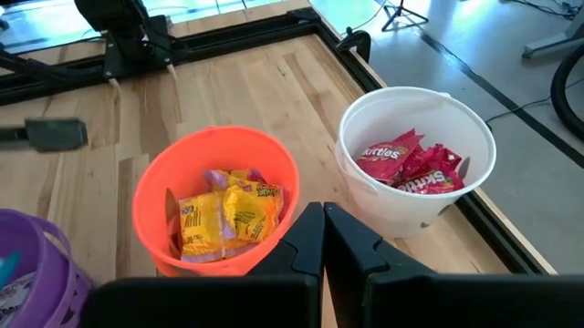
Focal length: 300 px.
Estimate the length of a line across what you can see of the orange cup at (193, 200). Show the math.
Physical span ~ 13.9 cm
Edges: (133, 200), (297, 200)
Apparent span = 297 - 133 = 164 px
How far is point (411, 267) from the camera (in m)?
0.06
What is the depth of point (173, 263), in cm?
22.0
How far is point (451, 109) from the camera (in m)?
0.32
